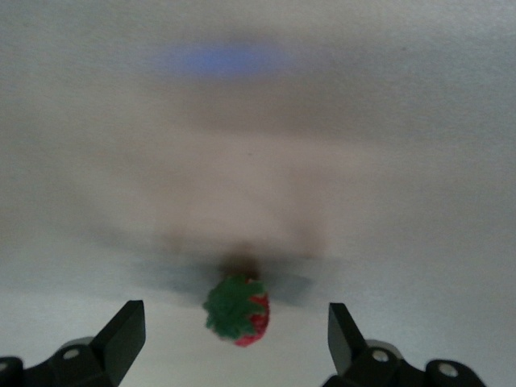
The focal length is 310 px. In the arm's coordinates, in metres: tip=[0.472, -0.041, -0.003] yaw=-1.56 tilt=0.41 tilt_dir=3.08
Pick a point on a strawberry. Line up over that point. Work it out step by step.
Strawberry: at (237, 304)
Going straight down, the gripper lands at: (239, 308)
Gap right in the picture ≈ 0.000 m
Gap up in the picture ≈ 0.016 m
Picture right, in the arm's axes = (cos(yaw), sin(yaw)) = (cos(-1.56), sin(-1.56)) = (0.011, -1.000)
Picture up, in the arm's axes = (-sin(yaw), cos(yaw)) = (1.000, 0.011)
Move = gap right × picture right + gap up × picture up = 0.000 × (0.011, -1.000) + 0.016 × (1.000, 0.011) = (0.016, 0.000) m
Goal = tip + move = (0.472, -0.041) + (0.016, 0.000) = (0.488, -0.041) m
Length of the move = √(0.016² + 0.000²) = 0.016 m
Lined up to begin with (within 0.02 m)? 0.016 < 0.02, so yes
